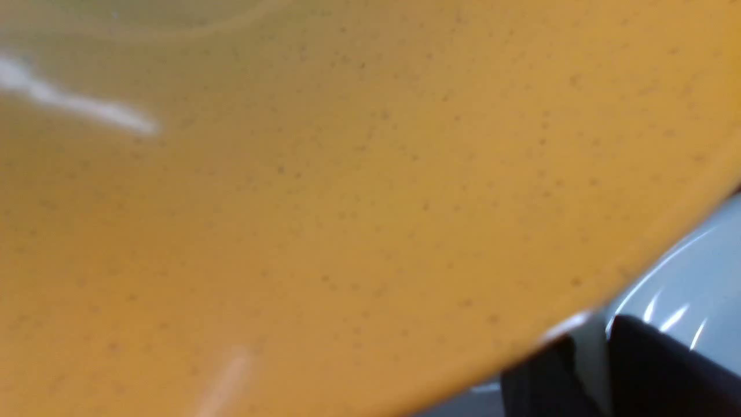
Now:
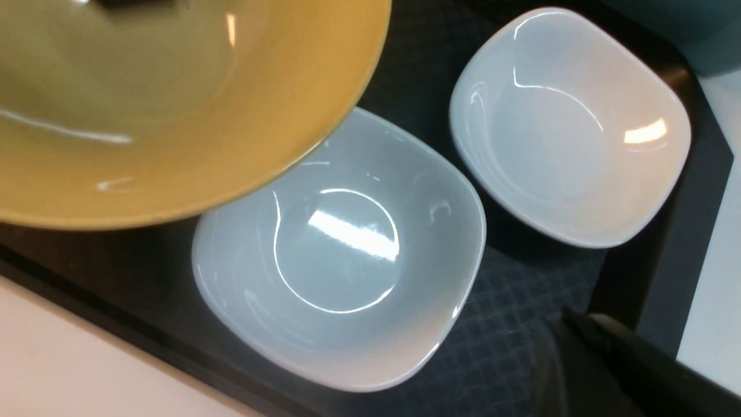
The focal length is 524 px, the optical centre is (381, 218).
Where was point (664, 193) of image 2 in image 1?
out of view
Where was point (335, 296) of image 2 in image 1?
out of view
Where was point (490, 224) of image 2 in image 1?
out of view
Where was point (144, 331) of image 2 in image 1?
out of view
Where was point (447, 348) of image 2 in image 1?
out of view
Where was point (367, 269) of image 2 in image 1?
out of view
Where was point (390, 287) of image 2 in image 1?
out of view
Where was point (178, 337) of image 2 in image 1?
out of view
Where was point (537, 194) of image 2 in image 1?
out of view
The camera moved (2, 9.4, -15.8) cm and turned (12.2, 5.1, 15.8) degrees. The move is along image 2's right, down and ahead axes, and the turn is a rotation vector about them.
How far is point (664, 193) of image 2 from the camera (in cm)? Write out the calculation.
In image 1: out of view, so can't triangulate
Estimated depth ~ 27.6 cm
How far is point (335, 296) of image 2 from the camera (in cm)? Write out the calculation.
In image 1: out of view, so can't triangulate
Estimated depth ~ 25.7 cm
